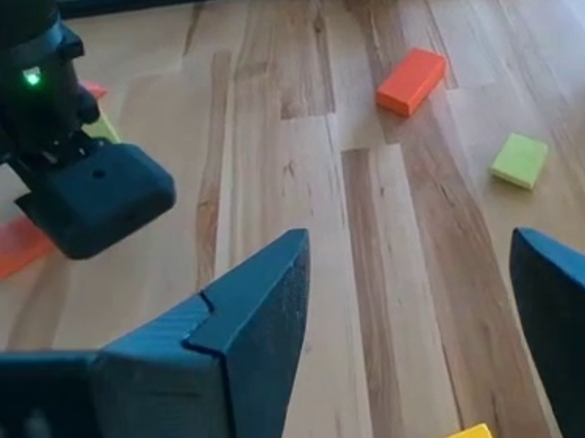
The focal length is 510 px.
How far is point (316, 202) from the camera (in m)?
0.352
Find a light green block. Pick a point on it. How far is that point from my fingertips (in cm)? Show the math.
Where the fingertips would meet: at (417, 249), depth ≈ 10.9 cm
Light green block: at (520, 161), depth ≈ 34.0 cm
Ahead = object depth - fingertip depth = 34.0 - 10.9 = 23.1 cm
Right of the fingertips ≈ 9.1 cm
Down from the fingertips ≈ -1.9 cm
Distance = sqrt(ahead^2 + right^2 + down^2) = sqrt(23.1^2 + 9.1^2 + (-1.9)^2) = 24.9 cm
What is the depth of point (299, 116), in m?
0.405
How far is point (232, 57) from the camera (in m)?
0.457
